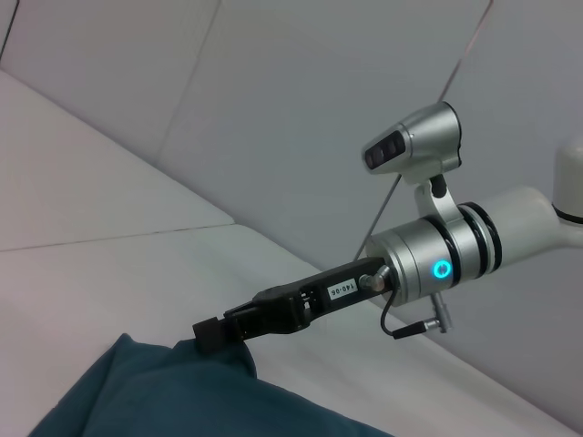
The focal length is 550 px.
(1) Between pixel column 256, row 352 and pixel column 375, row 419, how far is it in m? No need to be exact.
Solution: Around 0.12 meters
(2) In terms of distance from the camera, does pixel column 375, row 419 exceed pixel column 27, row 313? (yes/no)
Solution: Yes
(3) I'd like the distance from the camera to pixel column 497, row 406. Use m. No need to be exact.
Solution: Around 0.68 meters
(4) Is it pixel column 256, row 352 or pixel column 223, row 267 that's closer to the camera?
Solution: Pixel column 256, row 352
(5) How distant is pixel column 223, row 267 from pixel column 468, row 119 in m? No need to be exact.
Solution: Around 0.38 meters
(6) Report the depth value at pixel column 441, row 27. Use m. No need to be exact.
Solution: Around 0.76 meters
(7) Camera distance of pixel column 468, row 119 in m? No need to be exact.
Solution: Around 0.75 meters
